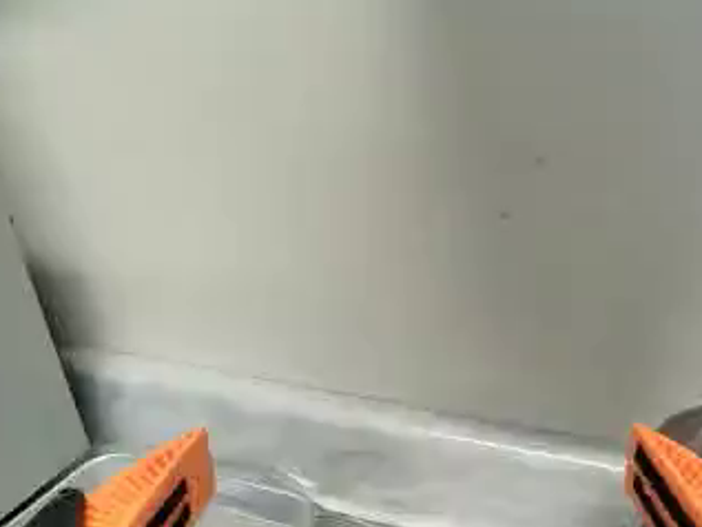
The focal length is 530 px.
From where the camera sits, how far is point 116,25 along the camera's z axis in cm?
41.1

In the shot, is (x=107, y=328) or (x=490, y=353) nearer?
(x=490, y=353)

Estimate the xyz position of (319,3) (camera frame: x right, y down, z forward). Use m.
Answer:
(-0.017, -0.159, 0.348)

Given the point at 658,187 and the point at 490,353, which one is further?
the point at 490,353

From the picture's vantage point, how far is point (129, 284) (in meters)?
0.497

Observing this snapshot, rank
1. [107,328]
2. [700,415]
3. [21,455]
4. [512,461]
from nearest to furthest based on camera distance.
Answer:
[700,415] → [512,461] → [21,455] → [107,328]

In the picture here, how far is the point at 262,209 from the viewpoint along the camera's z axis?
41.7cm

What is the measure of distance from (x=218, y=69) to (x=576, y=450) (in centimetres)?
37.3

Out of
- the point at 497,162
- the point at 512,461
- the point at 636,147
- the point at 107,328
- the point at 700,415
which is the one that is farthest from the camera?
the point at 107,328

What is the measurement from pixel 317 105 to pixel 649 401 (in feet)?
1.015

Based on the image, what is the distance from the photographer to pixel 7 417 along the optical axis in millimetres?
426

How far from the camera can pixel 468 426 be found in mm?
397

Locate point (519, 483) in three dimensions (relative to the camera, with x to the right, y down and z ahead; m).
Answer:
(0.128, 0.169, 0.376)

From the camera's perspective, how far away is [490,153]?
0.336 metres

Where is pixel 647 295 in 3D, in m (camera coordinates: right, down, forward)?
(0.193, 0.021, 0.323)

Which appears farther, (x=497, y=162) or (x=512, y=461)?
(x=512, y=461)

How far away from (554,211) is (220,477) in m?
0.353

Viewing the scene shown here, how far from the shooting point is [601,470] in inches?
13.78

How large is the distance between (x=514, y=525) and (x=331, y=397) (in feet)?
0.597

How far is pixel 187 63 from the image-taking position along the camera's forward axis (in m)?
0.399

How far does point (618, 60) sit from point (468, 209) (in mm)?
121

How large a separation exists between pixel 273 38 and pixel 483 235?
18.8cm

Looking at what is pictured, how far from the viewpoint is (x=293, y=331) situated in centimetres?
44.5
